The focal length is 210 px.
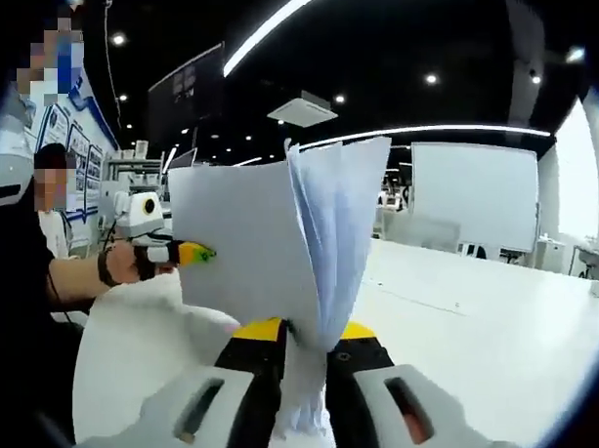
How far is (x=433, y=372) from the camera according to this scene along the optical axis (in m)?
0.16

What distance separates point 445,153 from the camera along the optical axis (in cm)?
96.4

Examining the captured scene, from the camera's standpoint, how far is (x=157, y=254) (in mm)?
228

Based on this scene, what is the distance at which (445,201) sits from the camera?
3.269ft

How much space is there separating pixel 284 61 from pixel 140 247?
9.965ft

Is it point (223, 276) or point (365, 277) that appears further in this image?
point (365, 277)

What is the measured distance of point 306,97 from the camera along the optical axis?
278.4 centimetres

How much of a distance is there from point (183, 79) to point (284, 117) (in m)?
3.05

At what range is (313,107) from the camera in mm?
2973

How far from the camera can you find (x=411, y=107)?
115.71 inches

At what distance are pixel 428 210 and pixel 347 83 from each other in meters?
2.69

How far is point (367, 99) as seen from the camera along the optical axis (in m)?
3.03

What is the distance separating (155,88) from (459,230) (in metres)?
1.77

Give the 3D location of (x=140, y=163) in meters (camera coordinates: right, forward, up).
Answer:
(-3.713, 3.589, 1.422)

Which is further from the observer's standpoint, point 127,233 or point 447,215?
point 447,215

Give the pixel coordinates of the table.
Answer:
(479, 321)

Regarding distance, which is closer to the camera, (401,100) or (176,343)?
(176,343)

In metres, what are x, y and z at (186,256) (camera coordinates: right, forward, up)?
(-0.149, 0.239, -0.042)
